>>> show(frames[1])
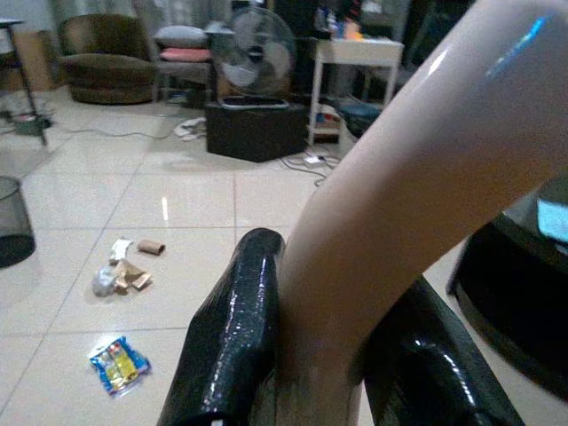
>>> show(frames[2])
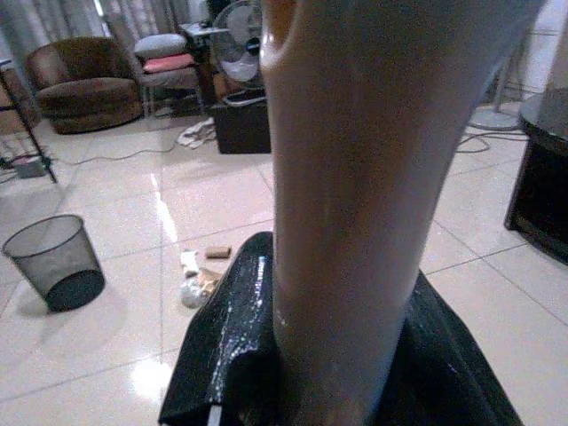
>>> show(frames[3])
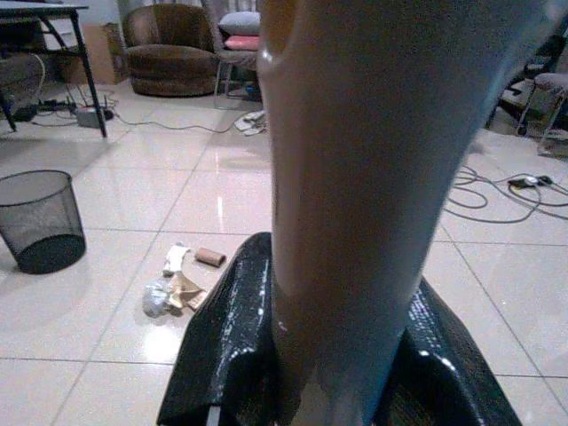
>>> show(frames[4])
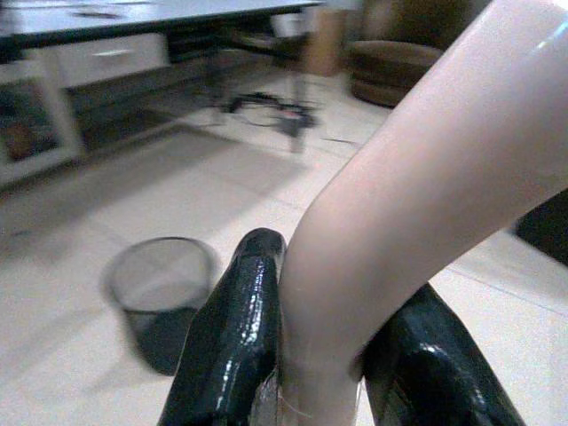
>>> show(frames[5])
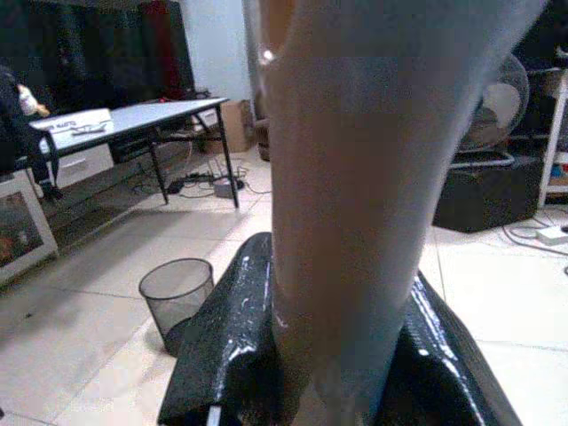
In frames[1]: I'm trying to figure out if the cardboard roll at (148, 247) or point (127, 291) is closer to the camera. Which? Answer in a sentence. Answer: It looks like point (127, 291) is nearer.
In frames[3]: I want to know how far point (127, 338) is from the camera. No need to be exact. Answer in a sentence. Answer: The depth is 86 cm.
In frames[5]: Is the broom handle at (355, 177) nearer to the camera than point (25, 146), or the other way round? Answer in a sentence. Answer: The broom handle at (355, 177) sits closer.
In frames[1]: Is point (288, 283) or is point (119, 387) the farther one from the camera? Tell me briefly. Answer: Looks like point (119, 387).
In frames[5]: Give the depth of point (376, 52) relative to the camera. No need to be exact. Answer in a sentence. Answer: It's about 5 cm away.
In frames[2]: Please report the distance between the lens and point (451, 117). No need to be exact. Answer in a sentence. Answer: That's 6 cm.
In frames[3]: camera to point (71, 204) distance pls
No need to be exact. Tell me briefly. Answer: Roughly 104 cm.
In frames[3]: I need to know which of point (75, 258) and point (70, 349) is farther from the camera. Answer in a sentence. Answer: Point (75, 258) is deeper.
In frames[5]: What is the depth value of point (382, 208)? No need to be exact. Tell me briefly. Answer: Maybe 6 cm.
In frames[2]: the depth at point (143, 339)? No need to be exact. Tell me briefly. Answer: 102 cm or so.
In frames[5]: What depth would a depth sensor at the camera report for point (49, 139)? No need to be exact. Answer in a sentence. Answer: The depth is 105 cm.
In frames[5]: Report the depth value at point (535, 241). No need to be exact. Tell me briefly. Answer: Depth: 145 cm.
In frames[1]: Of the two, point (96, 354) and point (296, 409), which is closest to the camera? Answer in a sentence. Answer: Point (296, 409) sits closer.
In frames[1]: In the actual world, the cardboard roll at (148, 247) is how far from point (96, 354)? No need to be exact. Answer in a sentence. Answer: It's about 42 cm.
